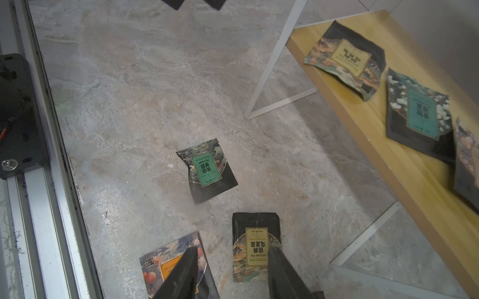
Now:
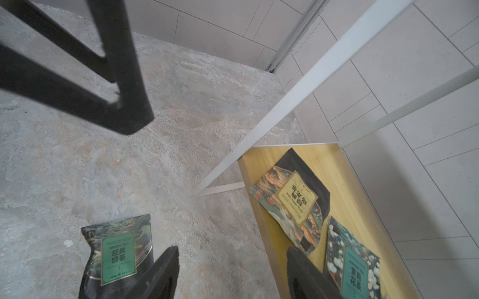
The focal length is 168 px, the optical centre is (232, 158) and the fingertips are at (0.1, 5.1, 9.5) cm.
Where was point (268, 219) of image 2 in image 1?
[327, 78]
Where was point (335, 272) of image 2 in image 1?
[400, 108]
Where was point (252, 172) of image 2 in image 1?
[303, 46]
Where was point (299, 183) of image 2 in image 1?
[350, 47]
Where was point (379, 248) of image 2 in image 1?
[448, 92]
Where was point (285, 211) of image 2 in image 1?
[341, 67]
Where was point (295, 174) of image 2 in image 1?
[344, 40]
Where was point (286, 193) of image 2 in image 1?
[339, 55]
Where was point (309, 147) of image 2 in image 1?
[355, 20]
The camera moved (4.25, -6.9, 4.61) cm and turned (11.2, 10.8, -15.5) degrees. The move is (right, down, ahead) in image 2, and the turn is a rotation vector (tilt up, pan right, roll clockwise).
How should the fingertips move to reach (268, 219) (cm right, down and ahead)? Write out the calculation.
Match in image 1: (327, 78)
Lens distortion: small, but non-square pixels can throw off triangulation
Depth by eye ≈ 15.7 cm
Right of the camera ≈ 3.4 cm
Down from the camera ≈ 5.3 cm
Offset = (right, down, depth) - fingertips = (3.4, 5.3, 15.7) - (0.1, 5.1, 9.5) = (3.3, 0.2, 6.2) cm
Would the fingertips close on that exact spot? no
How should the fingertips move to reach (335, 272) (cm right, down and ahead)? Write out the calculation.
Match in image 1: (400, 108)
Lens distortion: small, but non-square pixels can throw off triangulation
Depth by eye ≈ 16.1 cm
Right of the camera ≈ 10.0 cm
Down from the camera ≈ 10.3 cm
Offset = (right, down, depth) - fingertips = (10.0, 10.3, 16.1) - (0.1, 5.1, 9.5) = (9.9, 5.2, 6.6) cm
Would the fingertips close on that exact spot? no
